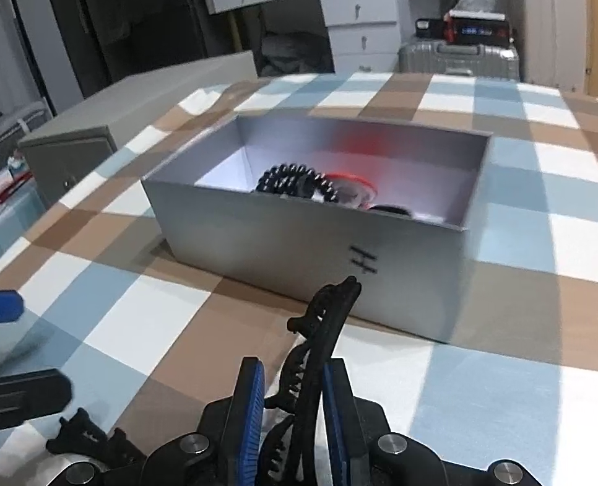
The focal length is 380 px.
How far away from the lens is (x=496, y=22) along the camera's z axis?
1078 mm

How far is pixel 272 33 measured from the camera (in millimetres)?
1967

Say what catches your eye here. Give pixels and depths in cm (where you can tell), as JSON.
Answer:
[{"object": "black coiled hair tie", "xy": [293, 181]}, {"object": "box", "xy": [321, 243], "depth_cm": 16.6}]

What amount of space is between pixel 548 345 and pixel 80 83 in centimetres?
314.7

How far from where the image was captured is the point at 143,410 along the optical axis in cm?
16.1

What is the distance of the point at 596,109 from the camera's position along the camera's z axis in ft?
1.197

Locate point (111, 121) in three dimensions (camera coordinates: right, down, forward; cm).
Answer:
(-25.6, -17.1, 46.3)

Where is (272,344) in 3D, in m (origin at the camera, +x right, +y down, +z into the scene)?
(-0.013, 0.049, 0.181)

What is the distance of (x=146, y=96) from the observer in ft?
1.787

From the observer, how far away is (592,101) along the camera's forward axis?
1.280 feet

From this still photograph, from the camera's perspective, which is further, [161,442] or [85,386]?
[85,386]

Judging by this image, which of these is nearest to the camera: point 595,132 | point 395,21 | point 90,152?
point 595,132

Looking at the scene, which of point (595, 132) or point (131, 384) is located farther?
point (595, 132)

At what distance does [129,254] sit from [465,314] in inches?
9.21

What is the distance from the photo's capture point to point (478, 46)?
1156mm

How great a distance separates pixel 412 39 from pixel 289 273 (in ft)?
4.869

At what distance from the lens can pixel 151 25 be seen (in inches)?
72.68

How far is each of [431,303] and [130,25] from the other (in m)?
2.466
